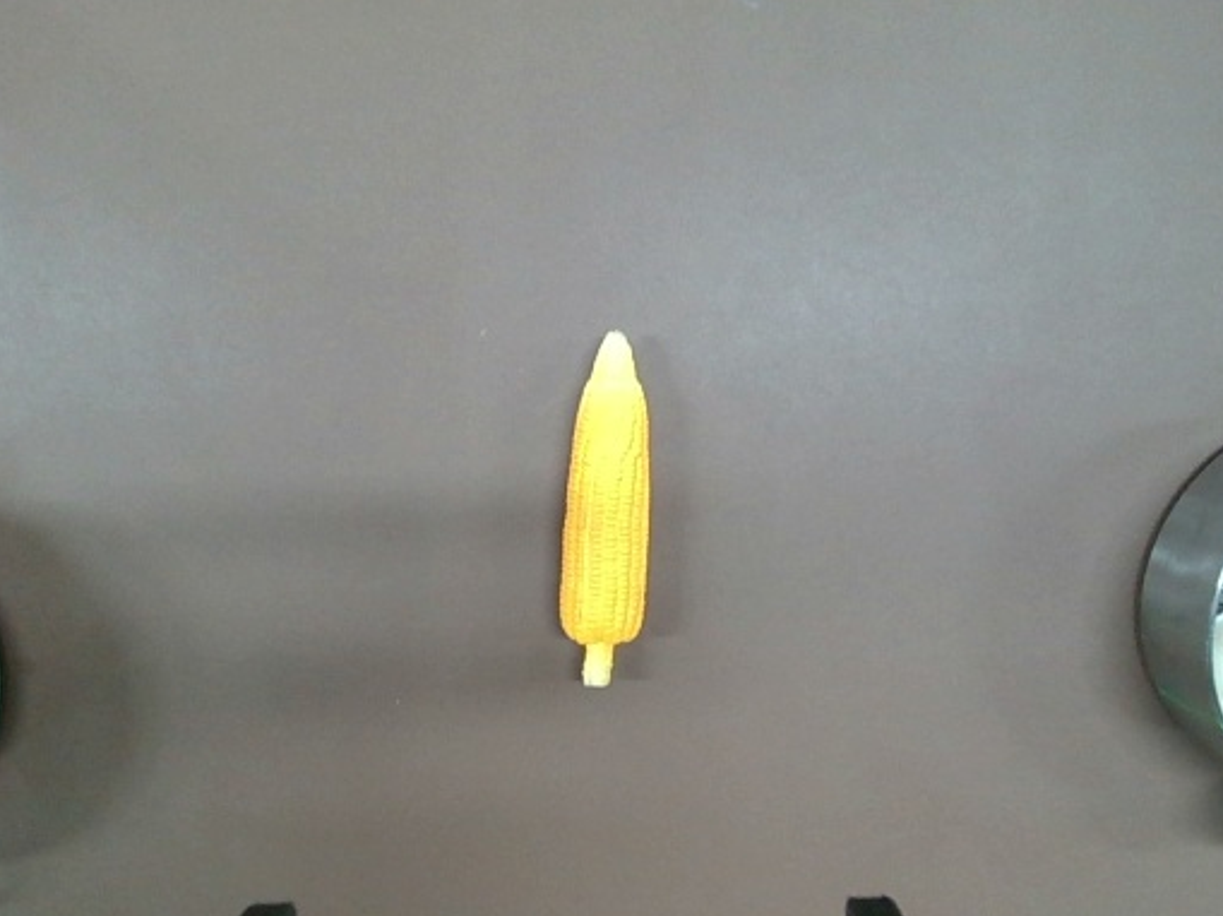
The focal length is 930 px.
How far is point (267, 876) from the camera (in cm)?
63.4
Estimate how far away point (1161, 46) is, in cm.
50.5
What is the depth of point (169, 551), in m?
0.589
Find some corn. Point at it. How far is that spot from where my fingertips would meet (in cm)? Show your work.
Where the fingertips would meet: at (576, 912), depth ≈ 16.4 cm
Corn: at (606, 527), depth ≈ 52.7 cm
Forward = object depth − fingertip depth = 52.7 − 16.4 = 36.3 cm
Right of the fingertips ≈ -0.7 cm
Down from the fingertips ≈ -8.6 cm
Straight-line distance = √(forward² + right² + down²) = √(36.3² + (-0.7)² + (-8.6)²) = 37.3 cm
